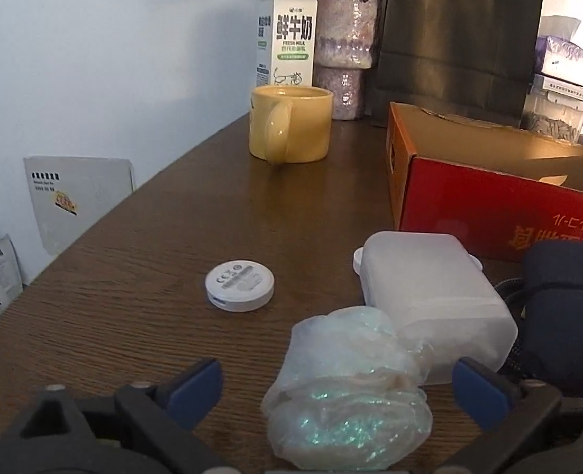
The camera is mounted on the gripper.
**Quick sanity check: the spot at pixel (265, 257) more than 200 mm out from the camera? Answer yes or no.**
yes

**Where along the depth axis is the spot at pixel (517, 169), counting from the camera?**
449 mm

**Length of the straight line joining the spot at pixel (165, 328) and the spot at pixel (79, 334)?**
54 mm

